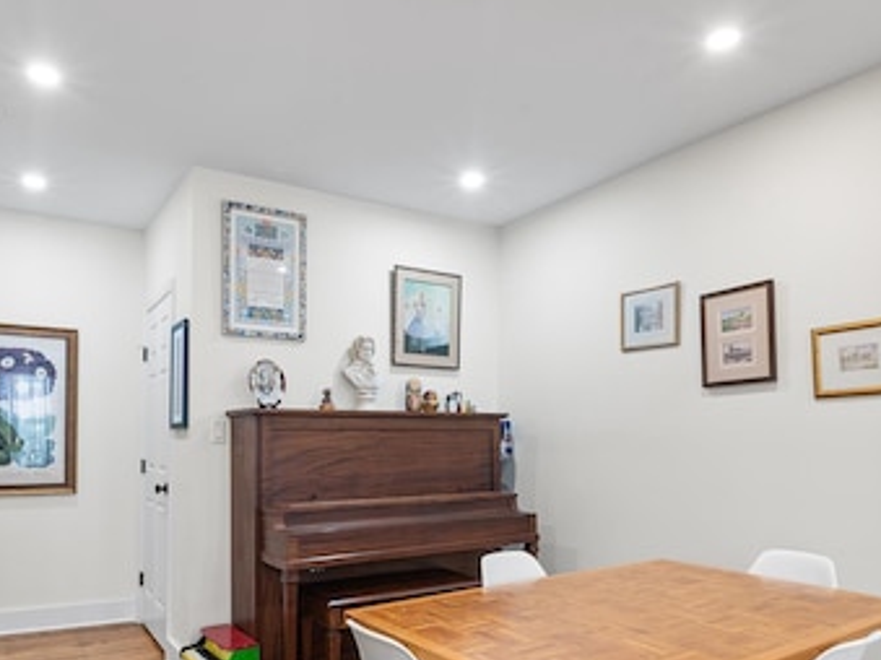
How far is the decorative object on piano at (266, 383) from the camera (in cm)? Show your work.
Edges: (266, 358), (267, 409)
Real span ~ 28.8 cm
Apparent span = sqrt((267 - 266)**2 + (409 - 358)**2) = 51 px
Focal length ~ 670 px
Distance from the camera = focal length * real span / apparent span = 670 * 28.8 / 51 = 378.4 cm
